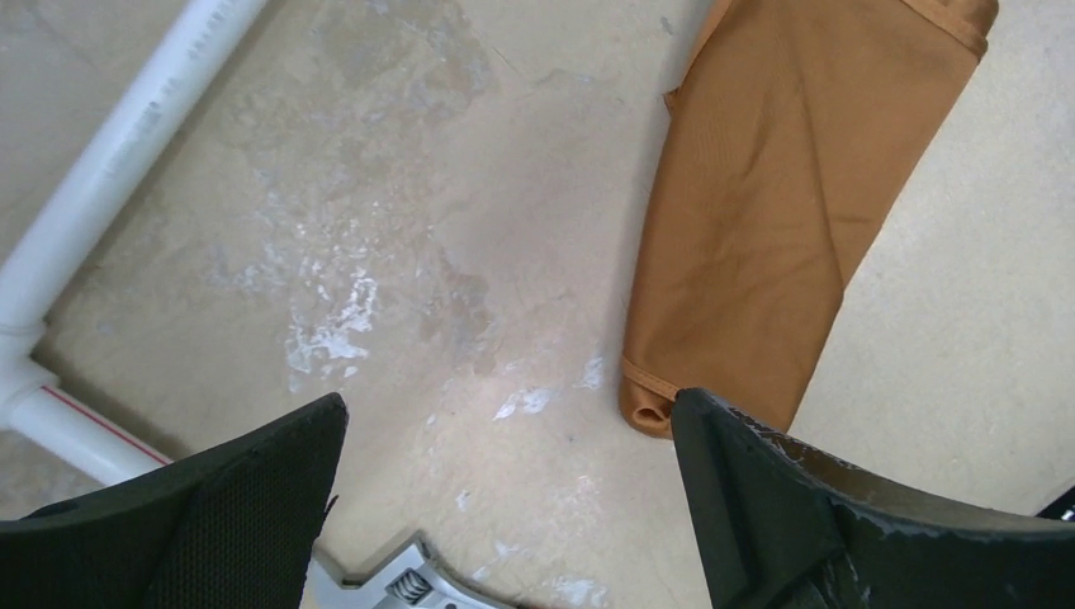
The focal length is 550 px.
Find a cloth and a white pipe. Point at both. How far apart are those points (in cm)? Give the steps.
Cloth: at (811, 102), depth ≈ 27.7 cm
White pipe: at (113, 164), depth ≈ 26.2 cm
Offset in the image plane ≈ 34.9 cm
Depth offset = 27.7 - 26.2 = 1.5 cm
Straight-line distance = sqrt(offset in the image plane^2 + depth offset^2) = sqrt(34.9^2 + 1.5^2) = 34.9 cm
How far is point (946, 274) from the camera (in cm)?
31.3
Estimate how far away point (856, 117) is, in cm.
28.1
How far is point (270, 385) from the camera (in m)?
0.305
